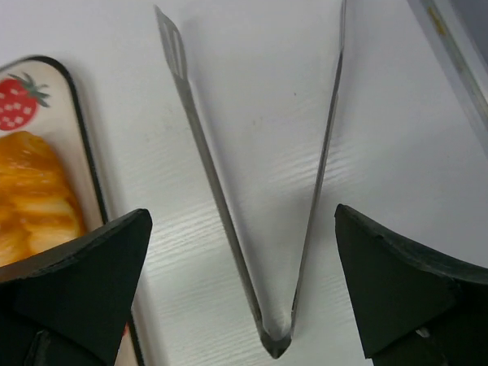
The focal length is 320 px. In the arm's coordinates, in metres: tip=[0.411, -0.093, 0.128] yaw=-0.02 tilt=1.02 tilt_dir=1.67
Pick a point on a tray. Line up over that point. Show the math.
Tray: at (48, 106)
Spot straight below the gripper: (270, 215)
Offset right in the image ≈ -0.199 m
Offset up in the image ≈ 0.098 m
Image right, in the arm's axes = (cos(yaw), sin(yaw)) = (cos(-0.02), sin(-0.02)) = (1.000, -0.020)
Image up, in the arm's axes = (-sin(yaw), cos(yaw)) = (0.020, 1.000)
Move = offset right · image right + offset up · image up = -0.199 · (1.000, -0.020) + 0.098 · (0.020, 1.000) = (-0.197, 0.102) m
New position = tip + move = (0.411, -0.093) + (-0.197, 0.102) = (0.214, 0.009) m
Length of the move = √((-0.197)² + 0.102²) = 0.222 m
Lined up before moving (within 0.02 m)? 0.222 ≥ 0.02, so no
